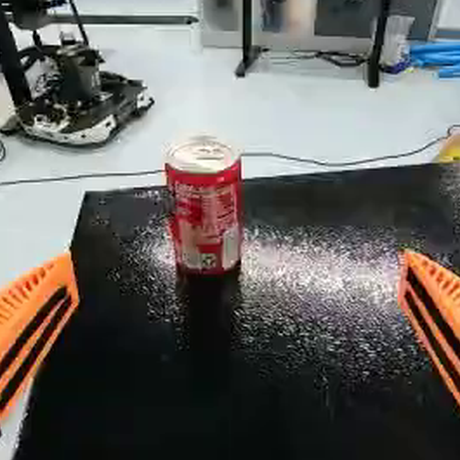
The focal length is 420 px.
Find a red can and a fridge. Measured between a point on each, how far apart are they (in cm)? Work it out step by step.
Red can: at (205, 212), depth ≈ 30.9 cm
Fridge: at (304, 436), depth ≈ 24.7 cm
Difference in the image plane ≈ 14.2 cm
Depth difference = 30.9 − 24.7 = 6.2 cm
Straight-line distance = √(difference in the image plane² + depth difference²) = √(14.2² + 6.2²) = 15.5 cm
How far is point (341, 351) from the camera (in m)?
0.291
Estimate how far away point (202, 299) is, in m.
0.330
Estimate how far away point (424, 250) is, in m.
0.371
